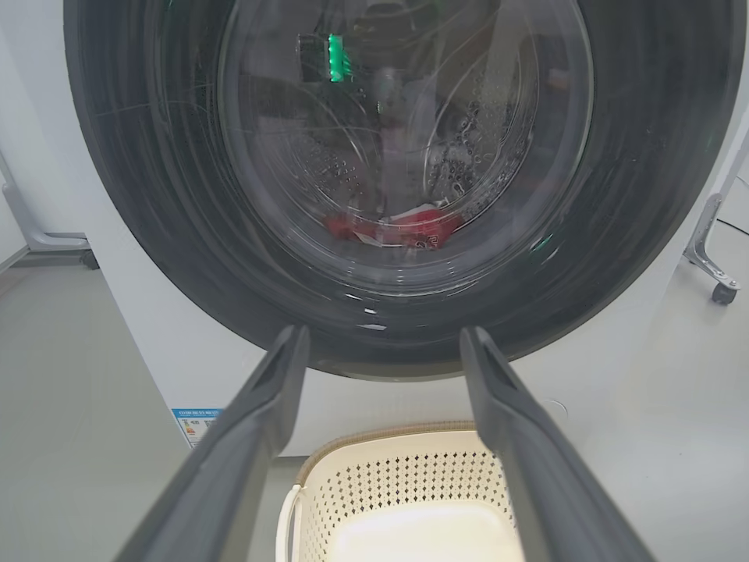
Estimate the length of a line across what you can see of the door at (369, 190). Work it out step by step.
Real size ≈ 46.3 cm
Edge pixels: (107, 190), (700, 190)
Size in pixels = 700 − 107 = 593 px
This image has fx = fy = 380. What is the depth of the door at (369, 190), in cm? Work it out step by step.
Depth = focal length × real size / size in pixels = 380 × 46.3 / 593 = 29.7 cm
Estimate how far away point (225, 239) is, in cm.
33.5
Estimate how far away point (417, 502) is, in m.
0.49
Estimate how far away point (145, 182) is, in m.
0.29
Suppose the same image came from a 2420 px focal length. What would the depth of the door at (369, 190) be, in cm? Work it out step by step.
Depth = focal length × real size / size in pixels = 2420 × 46.3 / 593 = 188.9 cm
